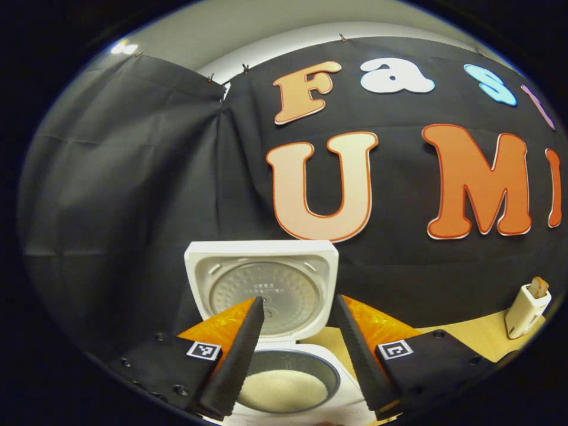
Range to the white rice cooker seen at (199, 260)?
Approx. 25.2 centimeters

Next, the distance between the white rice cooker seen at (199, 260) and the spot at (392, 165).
Approx. 44.2 centimeters

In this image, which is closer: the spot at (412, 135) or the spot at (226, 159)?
The spot at (412, 135)

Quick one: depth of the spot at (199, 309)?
Approx. 26.5 centimeters

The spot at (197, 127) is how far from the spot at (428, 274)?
Approx. 101.0 centimeters

